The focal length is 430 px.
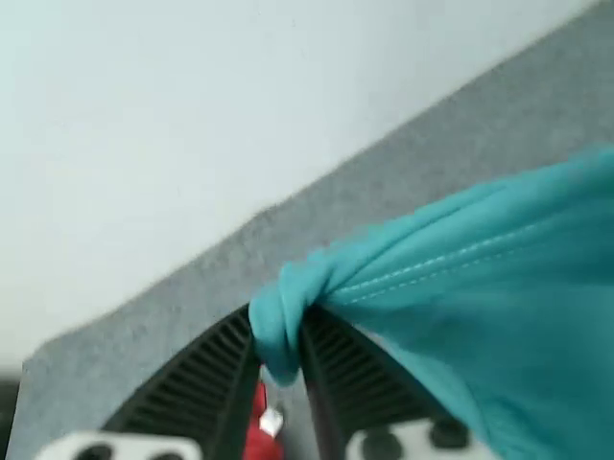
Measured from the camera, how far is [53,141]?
37.1cm

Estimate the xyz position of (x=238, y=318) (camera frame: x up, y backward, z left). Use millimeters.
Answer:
(-24, -118, 18)

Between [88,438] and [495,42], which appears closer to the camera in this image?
[88,438]

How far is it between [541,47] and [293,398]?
1.282 ft

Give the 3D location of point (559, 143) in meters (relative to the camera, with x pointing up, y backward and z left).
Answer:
(0.070, -0.347, -0.203)

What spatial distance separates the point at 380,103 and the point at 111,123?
0.819 feet

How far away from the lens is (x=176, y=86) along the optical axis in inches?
14.43

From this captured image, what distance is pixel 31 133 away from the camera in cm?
36.2

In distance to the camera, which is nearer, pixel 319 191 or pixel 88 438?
pixel 88 438

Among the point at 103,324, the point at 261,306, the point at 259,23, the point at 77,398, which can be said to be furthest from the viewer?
the point at 103,324

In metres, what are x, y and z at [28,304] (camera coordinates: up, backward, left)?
(-0.083, -0.493, 0.314)

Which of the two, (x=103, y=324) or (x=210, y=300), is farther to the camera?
(x=103, y=324)

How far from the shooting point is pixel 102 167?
1.310 feet

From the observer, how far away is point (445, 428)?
75mm

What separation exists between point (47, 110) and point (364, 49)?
27.2 centimetres

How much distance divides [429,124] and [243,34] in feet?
0.647

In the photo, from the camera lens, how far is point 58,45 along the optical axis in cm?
32.3

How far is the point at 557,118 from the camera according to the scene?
1.183 ft

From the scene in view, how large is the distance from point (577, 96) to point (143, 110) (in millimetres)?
366

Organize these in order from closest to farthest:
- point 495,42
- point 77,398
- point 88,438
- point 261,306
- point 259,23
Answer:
point 88,438
point 261,306
point 259,23
point 495,42
point 77,398

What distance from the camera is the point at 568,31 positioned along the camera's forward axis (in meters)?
0.406

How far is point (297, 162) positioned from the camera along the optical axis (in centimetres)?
45.3

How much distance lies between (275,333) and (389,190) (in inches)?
12.30
